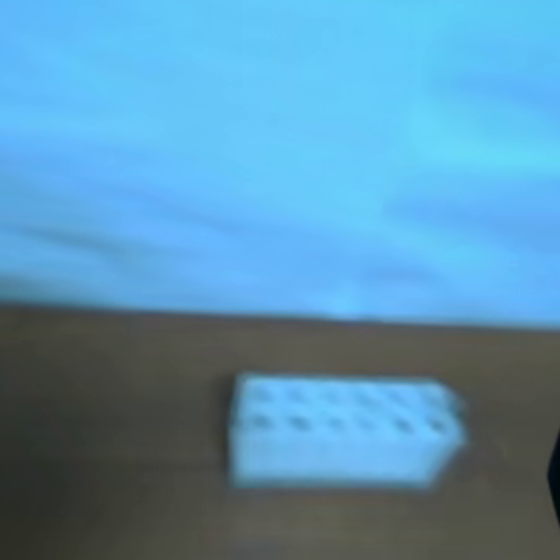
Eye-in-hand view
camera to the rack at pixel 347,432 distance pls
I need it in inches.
19.3 inches

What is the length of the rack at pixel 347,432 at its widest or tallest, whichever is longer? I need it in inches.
7.7 inches

